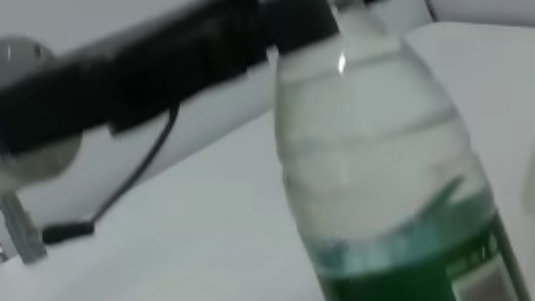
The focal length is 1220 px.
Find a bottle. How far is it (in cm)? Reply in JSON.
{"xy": [386, 182], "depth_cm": 37.2}
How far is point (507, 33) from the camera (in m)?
0.91
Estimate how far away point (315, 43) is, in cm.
37.7
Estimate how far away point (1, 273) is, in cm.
91.0
